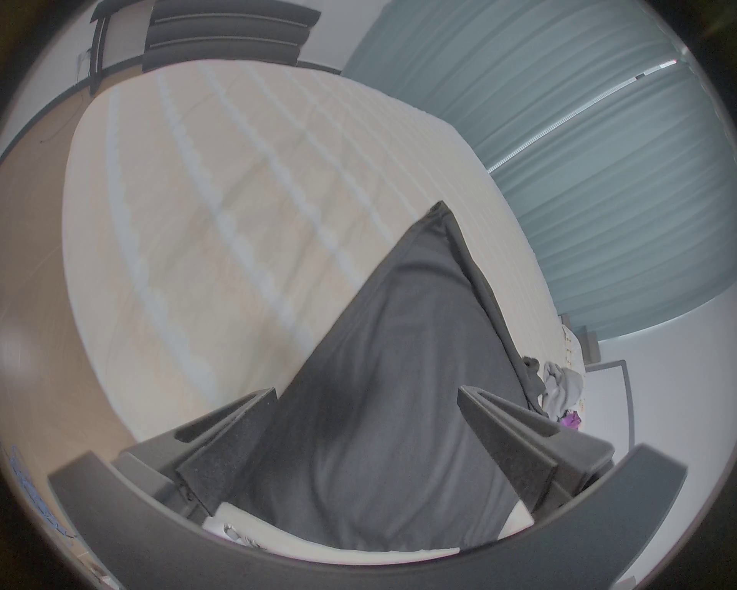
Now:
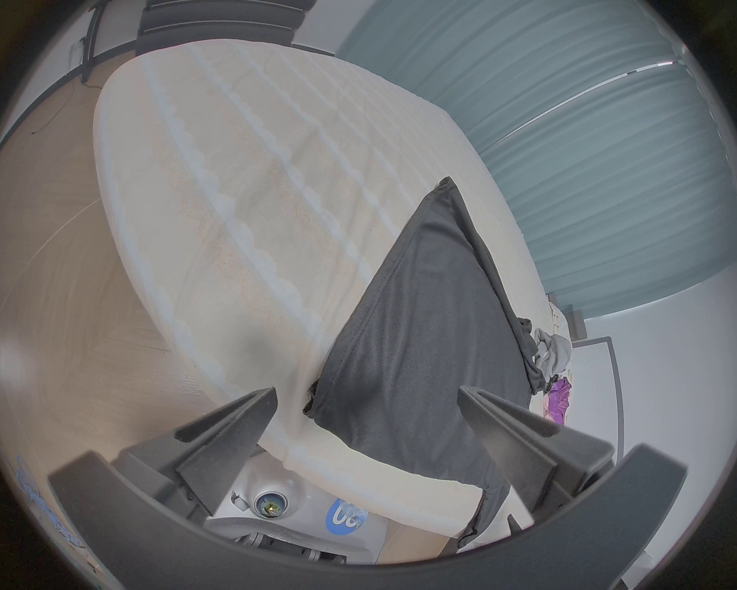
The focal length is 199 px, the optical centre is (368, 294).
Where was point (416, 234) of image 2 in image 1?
[388, 279]
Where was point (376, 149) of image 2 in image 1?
[348, 173]
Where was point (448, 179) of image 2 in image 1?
[441, 204]
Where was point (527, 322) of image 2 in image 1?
[534, 361]
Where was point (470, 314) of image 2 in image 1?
[460, 370]
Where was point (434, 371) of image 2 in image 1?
[397, 451]
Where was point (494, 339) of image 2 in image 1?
[491, 392]
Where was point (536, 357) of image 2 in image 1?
[543, 396]
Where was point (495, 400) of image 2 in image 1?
on the gripper
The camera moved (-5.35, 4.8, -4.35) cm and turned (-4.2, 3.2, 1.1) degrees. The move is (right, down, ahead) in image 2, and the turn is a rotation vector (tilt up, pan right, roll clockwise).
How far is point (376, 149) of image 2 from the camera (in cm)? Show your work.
Same point in image 1: (348, 173)
Lens distortion: too large to triangulate
Depth ~ 25.9 cm
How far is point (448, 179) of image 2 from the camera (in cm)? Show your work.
Same point in image 1: (441, 204)
Lens distortion: too large to triangulate
Depth ~ 31.5 cm
